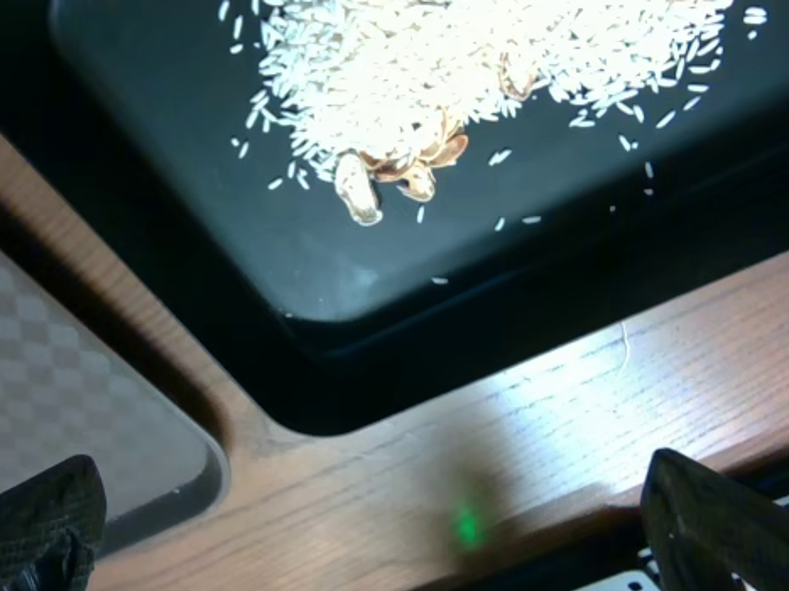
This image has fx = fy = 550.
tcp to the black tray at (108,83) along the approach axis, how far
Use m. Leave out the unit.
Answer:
0.123
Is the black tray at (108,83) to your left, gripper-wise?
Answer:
Yes.
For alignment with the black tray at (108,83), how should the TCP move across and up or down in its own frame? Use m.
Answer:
left 0.085, then up 0.062
